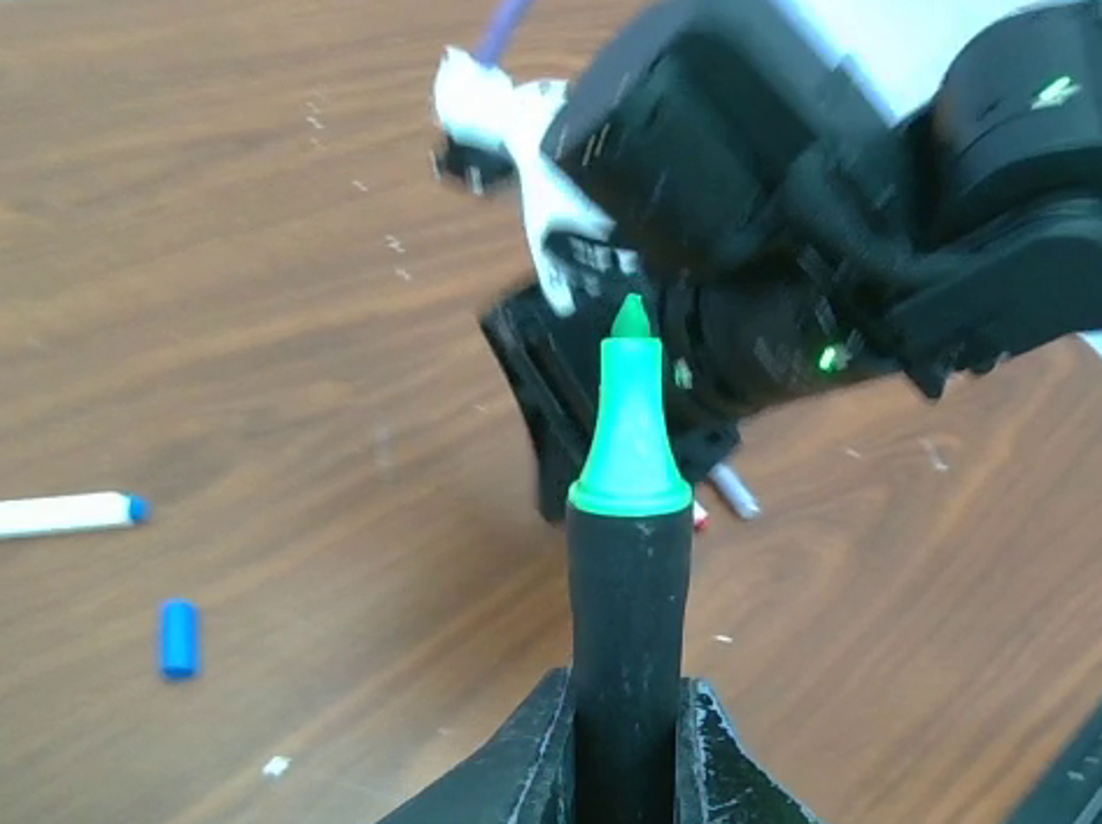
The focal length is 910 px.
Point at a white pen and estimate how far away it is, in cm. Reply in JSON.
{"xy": [26, 520], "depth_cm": 36.8}
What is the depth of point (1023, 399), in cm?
64.5
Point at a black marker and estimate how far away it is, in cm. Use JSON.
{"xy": [627, 655], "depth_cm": 11.7}
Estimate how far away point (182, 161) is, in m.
0.49
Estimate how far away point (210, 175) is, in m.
0.49
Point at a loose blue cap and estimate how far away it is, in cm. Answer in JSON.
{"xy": [178, 638], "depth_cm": 36.3}
